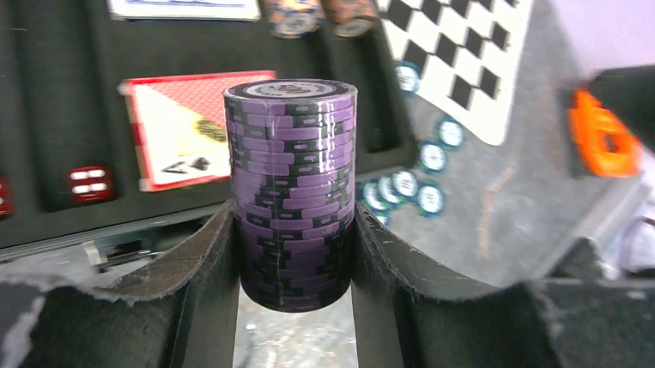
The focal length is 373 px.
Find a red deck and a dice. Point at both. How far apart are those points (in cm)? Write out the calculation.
Red deck: pixel (191, 128), depth ≈ 21.8 cm
Dice: pixel (89, 181), depth ≈ 20.3 cm
Offset in the image plane ≈ 6.0 cm
Depth offset = 21.8 - 20.3 = 1.5 cm
Distance = √(offset in the image plane² + depth offset²) = √(6.0² + 1.5²) = 6.2 cm
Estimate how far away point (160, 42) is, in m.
0.229
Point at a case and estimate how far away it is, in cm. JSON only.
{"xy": [45, 226], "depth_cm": 18.5}
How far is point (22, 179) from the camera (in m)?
0.186
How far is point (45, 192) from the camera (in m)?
0.196
